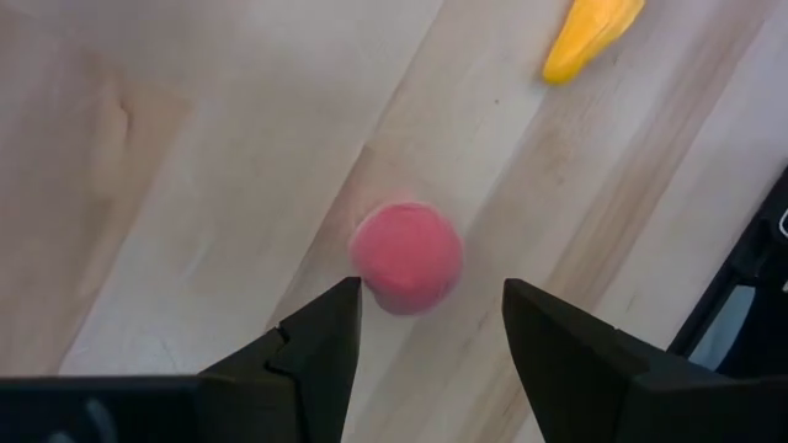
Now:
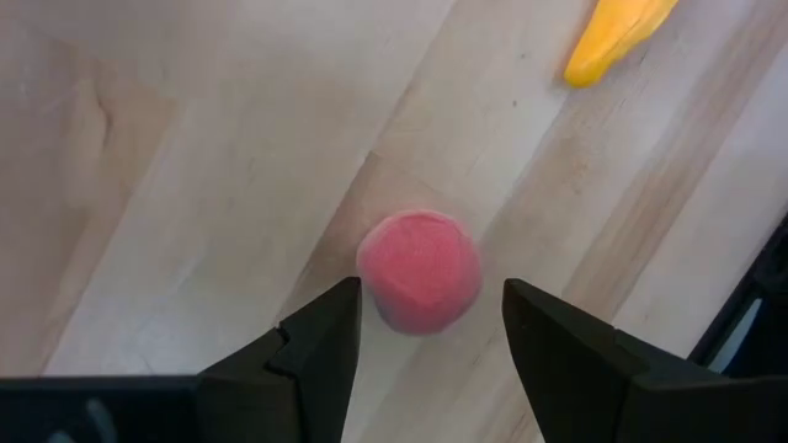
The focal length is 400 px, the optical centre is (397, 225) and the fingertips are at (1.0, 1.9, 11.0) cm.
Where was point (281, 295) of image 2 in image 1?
[282, 283]
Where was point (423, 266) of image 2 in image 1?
[412, 252]
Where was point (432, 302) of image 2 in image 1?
[420, 284]
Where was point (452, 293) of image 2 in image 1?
[438, 276]
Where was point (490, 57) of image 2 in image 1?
[474, 58]
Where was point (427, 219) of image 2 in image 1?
[416, 209]
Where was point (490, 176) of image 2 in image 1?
[476, 167]
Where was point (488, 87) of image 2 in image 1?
[473, 87]
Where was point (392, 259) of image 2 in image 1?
[383, 245]
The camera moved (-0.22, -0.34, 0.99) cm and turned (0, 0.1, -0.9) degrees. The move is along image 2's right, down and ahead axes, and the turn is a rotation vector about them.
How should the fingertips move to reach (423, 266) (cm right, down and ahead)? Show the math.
Same point in image 1: (412, 252)
Lens distortion: small
With the camera's turn undone = (412, 252) rotated by (0, -0.1, 0.9) degrees = (411, 252)
Parallax in y = 252 − 266 = -14 px
Pixels from centre = 252 − 225 = 27 px
Depth = (focal length × move down − pixels from centre × move ahead) / parallax = (400 × (-0.34) − 27 × 0.99) / (-14) = (-136 − 26.73) / (-14) = -162.73 / (-14) = 11.6 cm
Right of the camera = (x − centre x) × depth / focal length = (423 − 397) × 11.6 / 400 = 0.8 cm
Down from the camera = (y − centre y) × depth / focal length = (266 − 225) × 11.6 / 400 = 1.2 cm
Offset = (right, down, depth) − fingertips = (0.8, 1.2, 11.6) − (1.0, 1.9, 11.0) = (-0.2, -0.7, 0.6) cm
Between the fingers? maybe
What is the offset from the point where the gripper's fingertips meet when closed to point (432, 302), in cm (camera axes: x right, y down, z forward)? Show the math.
Same point in image 1: (420, 284)
Lens distortion: small
With the camera's turn undone = (420, 284) rotated by (0, -0.1, 0.9) degrees = (418, 284)
Parallax in y = 284 − 302 = -18 px
Pixels from centre = 284 − 225 = 59 px
Depth = (focal length × move down − pixels from centre × move ahead) / parallax = (400 × (-0.34) − 59 × 0.99) / (-18) = (-136 − 58.41) / (-18) = -194.41 / (-18) = 10.8 cm
Right of the camera = (x − centre x) × depth / focal length = (432 − 397) × 10.8 / 400 = 0.9 cm
Down from the camera = (y − centre y) × depth / focal length = (302 − 225) × 10.8 / 400 = 2.1 cm
Offset = (right, down, depth) − fingertips = (0.9, 2.1, 10.8) − (1.0, 1.9, 11.0) = (-0.1, 0.2, -0.2) cm
Between the fingers? yes
